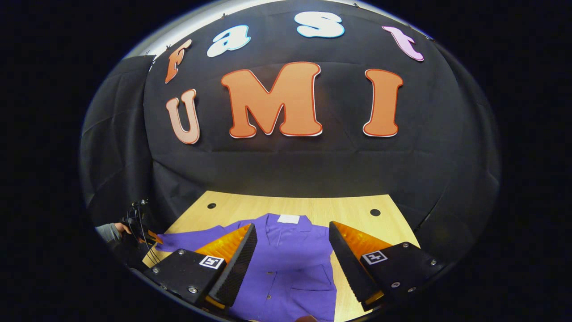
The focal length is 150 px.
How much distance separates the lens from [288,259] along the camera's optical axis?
1.222 ft

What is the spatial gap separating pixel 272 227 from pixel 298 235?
11.1 cm

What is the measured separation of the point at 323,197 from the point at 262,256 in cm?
44.4

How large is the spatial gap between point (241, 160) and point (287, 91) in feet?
1.218

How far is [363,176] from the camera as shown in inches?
22.93

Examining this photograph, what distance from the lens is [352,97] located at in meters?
0.381

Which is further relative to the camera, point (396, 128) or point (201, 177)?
point (201, 177)

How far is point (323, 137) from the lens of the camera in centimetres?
48.8

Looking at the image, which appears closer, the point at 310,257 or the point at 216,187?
the point at 310,257

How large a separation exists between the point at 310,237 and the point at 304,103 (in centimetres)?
52.9

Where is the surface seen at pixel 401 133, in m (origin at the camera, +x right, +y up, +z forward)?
(0.452, 0.140, 0.417)

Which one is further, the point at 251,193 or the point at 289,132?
the point at 251,193

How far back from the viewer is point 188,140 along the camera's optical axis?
22.18 inches

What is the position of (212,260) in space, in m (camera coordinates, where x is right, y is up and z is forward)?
(-0.050, -0.072, 0.066)

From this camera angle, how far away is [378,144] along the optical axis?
470 millimetres

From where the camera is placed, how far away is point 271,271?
324 millimetres

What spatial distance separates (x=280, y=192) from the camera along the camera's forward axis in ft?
2.333
